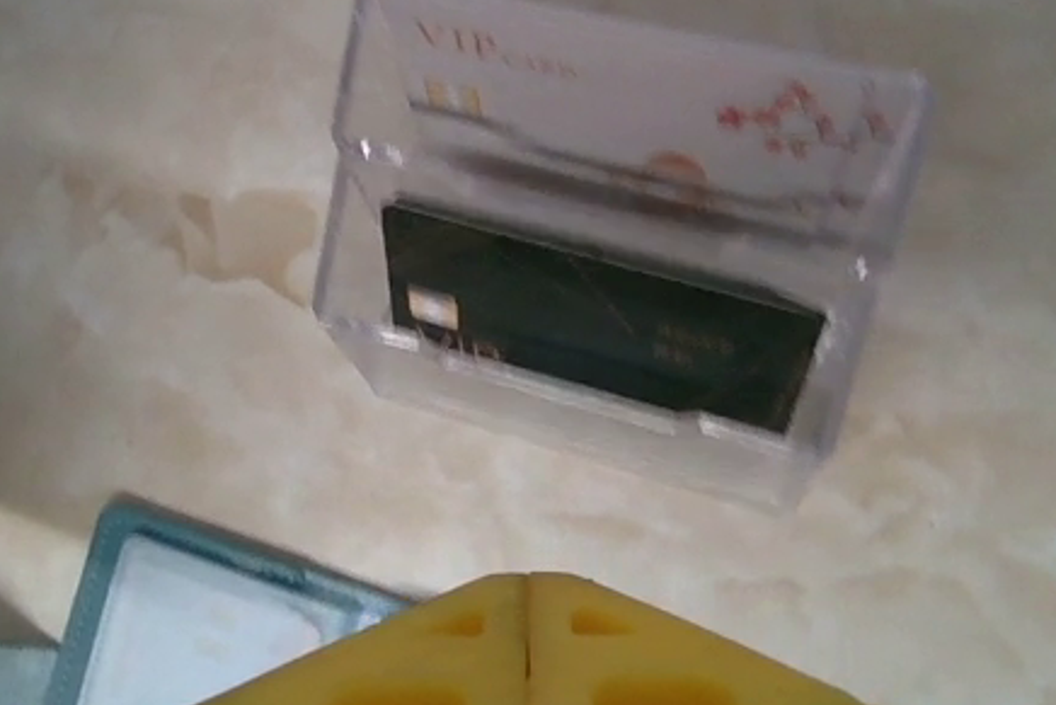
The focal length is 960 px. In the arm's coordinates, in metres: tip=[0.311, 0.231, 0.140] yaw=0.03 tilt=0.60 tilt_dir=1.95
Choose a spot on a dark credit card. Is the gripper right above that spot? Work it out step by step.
Dark credit card: at (599, 313)
Where the gripper would land: (654, 475)
Offset right in the image ≈ -0.007 m
Offset up in the image ≈ 0.035 m
Image right, in the arm's axes = (cos(yaw), sin(yaw)) = (cos(0.03), sin(0.03)) = (1.000, 0.030)
Image up, in the arm's axes = (-sin(yaw), cos(yaw)) = (-0.030, 1.000)
Move = offset right * image right + offset up * image up = -0.007 * (1.000, 0.030) + 0.035 * (-0.030, 1.000) = (-0.008, 0.035) m
Target = tip + move = (0.311, 0.231) + (-0.008, 0.035) = (0.303, 0.266) m
Distance to move = sqrt((-0.008)^2 + 0.035^2) = 0.036 m
Lined up (within 0.02 m)? 0.036 >= 0.02, so no
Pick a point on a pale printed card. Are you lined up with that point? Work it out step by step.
Pale printed card: at (635, 115)
Where the gripper would land: (654, 475)
Offset right in the image ≈ 0.001 m
Offset up in the image ≈ 0.072 m
Image right, in the arm's axes = (cos(yaw), sin(yaw)) = (cos(0.03), sin(0.03)) = (1.000, 0.030)
Image up, in the arm's axes = (-sin(yaw), cos(yaw)) = (-0.030, 1.000)
Move = offset right * image right + offset up * image up = 0.001 * (1.000, 0.030) + 0.072 * (-0.030, 1.000) = (-0.001, 0.072) m
Target = tip + move = (0.311, 0.231) + (-0.001, 0.072) = (0.310, 0.303) m
Distance to move = sqrt((-0.001)^2 + 0.072^2) = 0.072 m
Lined up (within 0.02 m)? 0.072 >= 0.02, so no
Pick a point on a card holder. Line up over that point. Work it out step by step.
Card holder: at (190, 626)
Where the gripper would land: (654, 475)
Offset right in the image ≈ -0.112 m
Offset up in the image ≈ -0.038 m
Image right, in the arm's axes = (cos(yaw), sin(yaw)) = (cos(0.03), sin(0.03)) = (1.000, 0.030)
Image up, in the arm's axes = (-sin(yaw), cos(yaw)) = (-0.030, 1.000)
Move = offset right * image right + offset up * image up = -0.112 * (1.000, 0.030) + (-0.038) * (-0.030, 1.000) = (-0.111, -0.041) m
Target = tip + move = (0.311, 0.231) + (-0.111, -0.041) = (0.200, 0.190) m
Distance to move = sqrt((-0.111)^2 + (-0.041)^2) = 0.118 m
Lined up before the move (within 0.02 m)? 0.118 >= 0.02, so no
